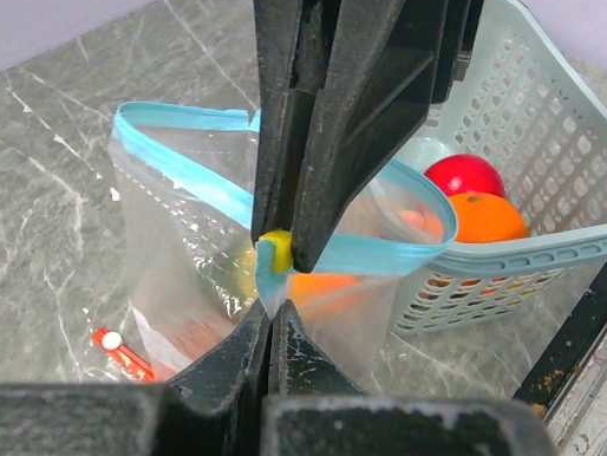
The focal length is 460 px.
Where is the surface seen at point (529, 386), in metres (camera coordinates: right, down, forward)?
(0.195, 0.137, 0.393)

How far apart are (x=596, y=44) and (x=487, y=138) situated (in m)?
0.36

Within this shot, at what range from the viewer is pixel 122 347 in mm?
394

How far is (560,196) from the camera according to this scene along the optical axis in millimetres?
384

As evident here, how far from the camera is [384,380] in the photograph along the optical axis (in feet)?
1.27

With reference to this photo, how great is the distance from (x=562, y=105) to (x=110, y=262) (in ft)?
1.39

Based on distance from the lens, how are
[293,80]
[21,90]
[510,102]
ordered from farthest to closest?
[21,90], [510,102], [293,80]

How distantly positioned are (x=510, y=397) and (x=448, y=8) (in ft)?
1.13

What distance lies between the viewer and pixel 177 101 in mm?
586

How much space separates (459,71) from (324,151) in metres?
0.08

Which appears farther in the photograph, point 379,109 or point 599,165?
point 599,165

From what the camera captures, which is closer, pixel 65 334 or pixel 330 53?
pixel 330 53

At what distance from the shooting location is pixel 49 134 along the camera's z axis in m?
0.54

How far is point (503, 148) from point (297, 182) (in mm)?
380

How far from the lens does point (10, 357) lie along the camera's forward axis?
386mm

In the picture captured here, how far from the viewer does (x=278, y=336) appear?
108 mm

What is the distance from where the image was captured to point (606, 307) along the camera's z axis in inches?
17.27

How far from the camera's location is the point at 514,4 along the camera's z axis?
419mm

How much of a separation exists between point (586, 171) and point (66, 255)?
1.522 feet

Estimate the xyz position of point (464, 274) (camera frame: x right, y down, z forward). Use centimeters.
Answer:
(8.9, 2.6, 25.7)

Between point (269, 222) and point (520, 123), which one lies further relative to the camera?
point (520, 123)

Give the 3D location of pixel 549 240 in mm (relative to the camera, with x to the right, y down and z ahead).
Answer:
(139, 7, 262)

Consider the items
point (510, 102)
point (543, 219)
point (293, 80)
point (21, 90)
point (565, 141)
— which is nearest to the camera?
point (293, 80)
